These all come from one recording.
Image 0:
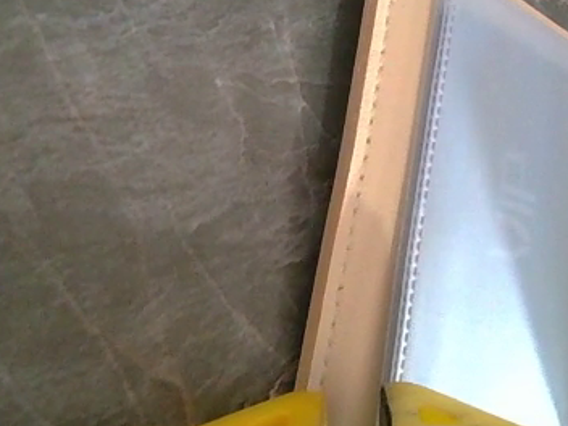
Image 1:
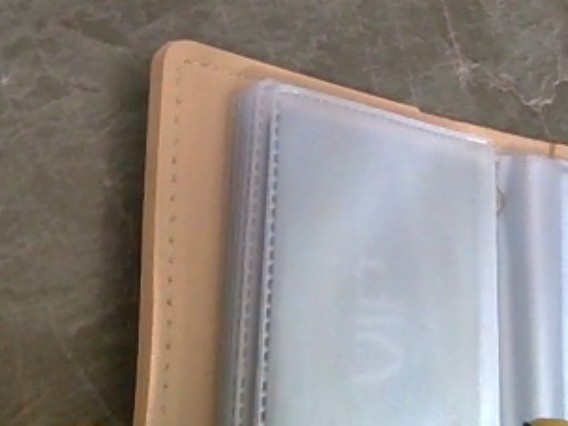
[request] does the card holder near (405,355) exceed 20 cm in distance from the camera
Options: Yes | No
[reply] No
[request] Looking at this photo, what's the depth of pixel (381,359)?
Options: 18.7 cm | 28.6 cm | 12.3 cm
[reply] 12.3 cm
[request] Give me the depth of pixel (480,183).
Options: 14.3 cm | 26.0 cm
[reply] 14.3 cm
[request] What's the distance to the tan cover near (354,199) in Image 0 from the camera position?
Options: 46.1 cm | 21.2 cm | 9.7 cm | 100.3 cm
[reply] 9.7 cm
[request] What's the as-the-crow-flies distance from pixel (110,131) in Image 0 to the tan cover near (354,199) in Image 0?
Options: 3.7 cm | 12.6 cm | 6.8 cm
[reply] 3.7 cm
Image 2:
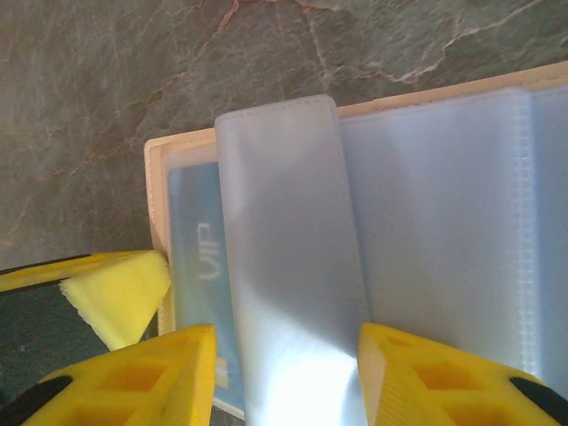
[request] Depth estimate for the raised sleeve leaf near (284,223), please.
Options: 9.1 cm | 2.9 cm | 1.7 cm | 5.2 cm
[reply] 9.1 cm
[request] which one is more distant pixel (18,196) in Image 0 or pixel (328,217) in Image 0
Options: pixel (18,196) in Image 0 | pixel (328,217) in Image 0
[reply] pixel (328,217) in Image 0
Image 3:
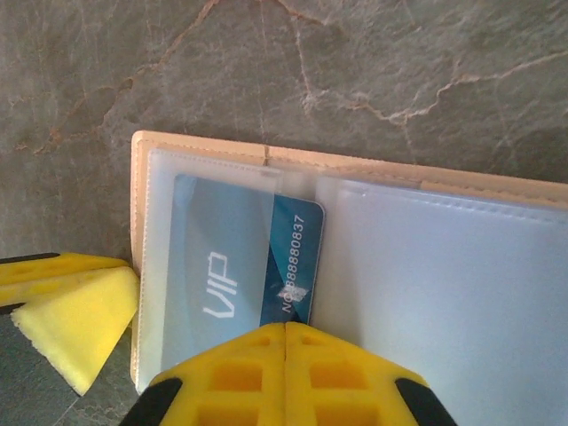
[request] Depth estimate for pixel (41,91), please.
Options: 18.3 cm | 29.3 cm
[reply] 18.3 cm
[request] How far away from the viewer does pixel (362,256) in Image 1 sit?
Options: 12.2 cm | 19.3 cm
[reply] 12.2 cm
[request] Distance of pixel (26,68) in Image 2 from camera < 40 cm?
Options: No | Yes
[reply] Yes
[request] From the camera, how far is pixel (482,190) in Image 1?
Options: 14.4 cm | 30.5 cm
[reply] 14.4 cm
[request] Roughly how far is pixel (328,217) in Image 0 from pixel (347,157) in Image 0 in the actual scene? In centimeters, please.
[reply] 1.2 cm.
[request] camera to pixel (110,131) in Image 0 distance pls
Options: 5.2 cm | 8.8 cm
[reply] 8.8 cm
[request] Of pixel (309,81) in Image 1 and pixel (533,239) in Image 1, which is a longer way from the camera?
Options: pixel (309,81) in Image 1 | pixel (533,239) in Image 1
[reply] pixel (533,239) in Image 1
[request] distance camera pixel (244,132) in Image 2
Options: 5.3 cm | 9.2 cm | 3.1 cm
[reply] 9.2 cm
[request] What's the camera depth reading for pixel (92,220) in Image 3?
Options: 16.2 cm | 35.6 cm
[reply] 16.2 cm
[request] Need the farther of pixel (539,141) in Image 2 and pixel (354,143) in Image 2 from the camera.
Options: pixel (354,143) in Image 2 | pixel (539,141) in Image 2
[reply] pixel (354,143) in Image 2
